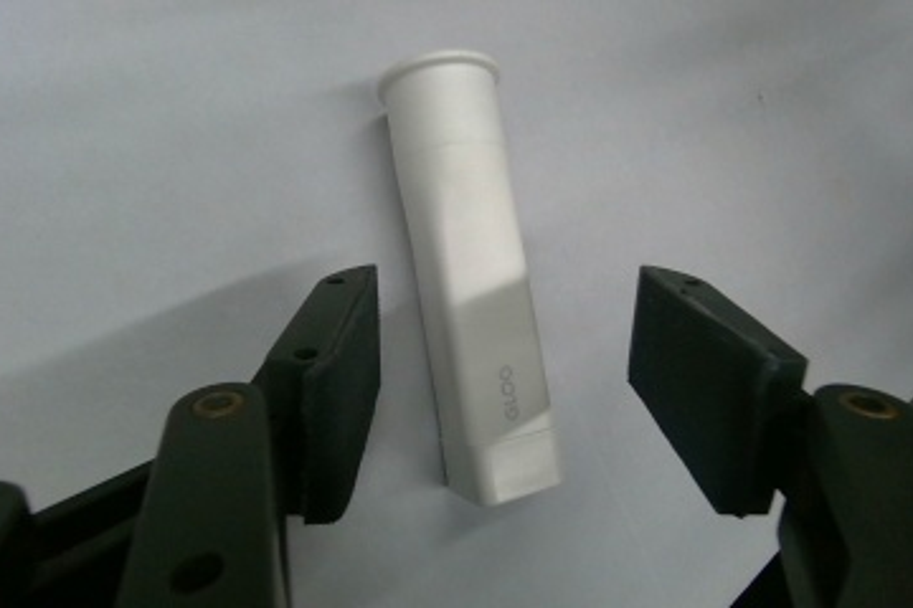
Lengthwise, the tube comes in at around 9.0 cm.
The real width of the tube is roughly 2.3 cm.
